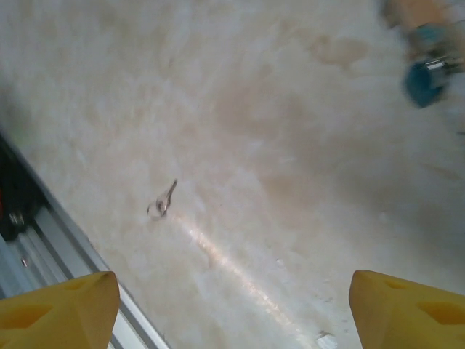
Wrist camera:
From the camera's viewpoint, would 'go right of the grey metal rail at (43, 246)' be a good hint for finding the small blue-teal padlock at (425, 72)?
yes

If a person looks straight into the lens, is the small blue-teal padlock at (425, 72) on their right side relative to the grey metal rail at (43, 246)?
no

